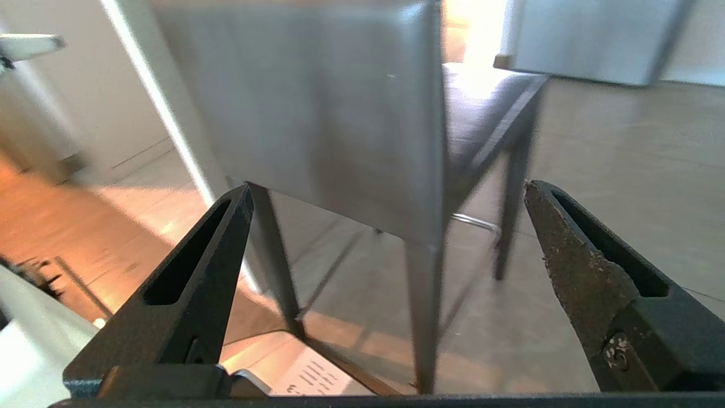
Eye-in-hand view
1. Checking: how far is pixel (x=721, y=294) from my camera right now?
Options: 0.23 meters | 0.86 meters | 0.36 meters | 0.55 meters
0.86 meters
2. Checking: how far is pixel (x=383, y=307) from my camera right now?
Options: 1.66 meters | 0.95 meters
0.95 meters
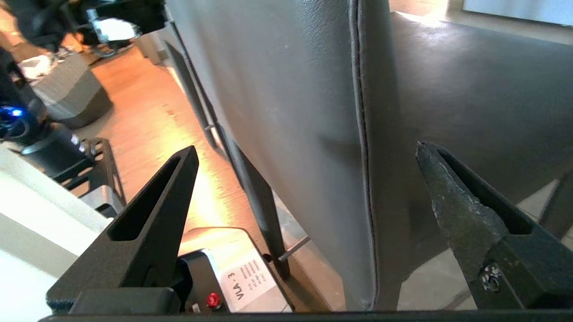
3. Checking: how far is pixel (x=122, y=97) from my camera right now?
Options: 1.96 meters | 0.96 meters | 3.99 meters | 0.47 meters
1.96 meters
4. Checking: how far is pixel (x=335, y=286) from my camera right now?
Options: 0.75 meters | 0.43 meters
0.75 meters
